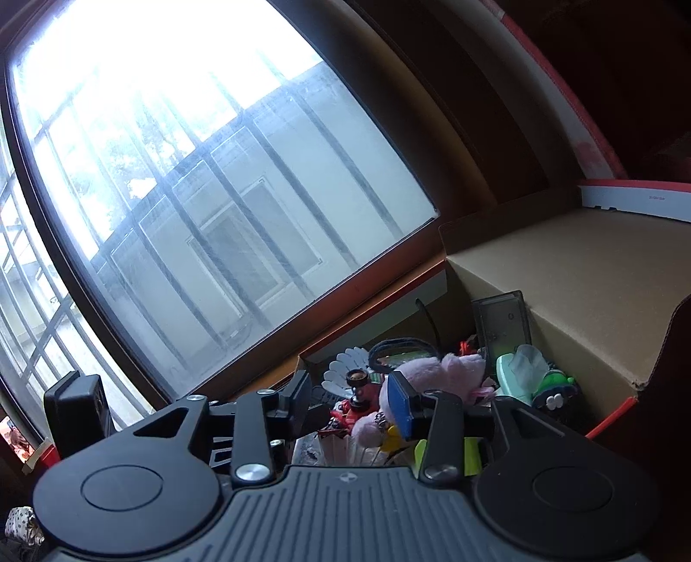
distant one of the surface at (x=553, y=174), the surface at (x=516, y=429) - The surface at (x=553, y=174)
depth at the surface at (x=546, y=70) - 9.5 in
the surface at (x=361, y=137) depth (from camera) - 22.2 in
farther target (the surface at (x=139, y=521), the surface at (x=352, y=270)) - The surface at (x=352, y=270)
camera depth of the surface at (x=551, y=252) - 10.1 in
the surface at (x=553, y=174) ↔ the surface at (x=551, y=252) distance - 9.1 in
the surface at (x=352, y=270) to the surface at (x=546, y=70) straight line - 19.8 in
